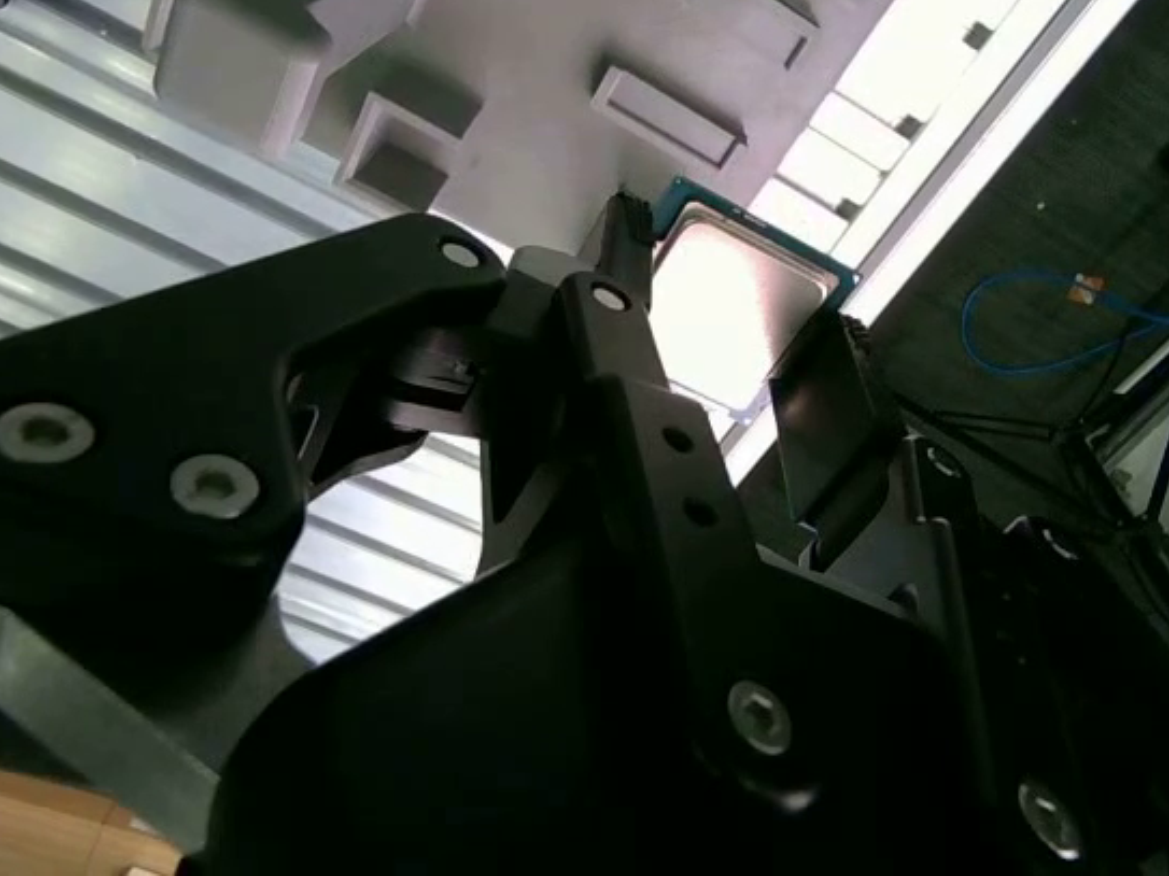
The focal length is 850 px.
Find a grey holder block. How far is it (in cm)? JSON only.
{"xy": [634, 102], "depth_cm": 30.8}
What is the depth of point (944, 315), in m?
1.346
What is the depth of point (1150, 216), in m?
1.242
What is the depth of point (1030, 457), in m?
1.421
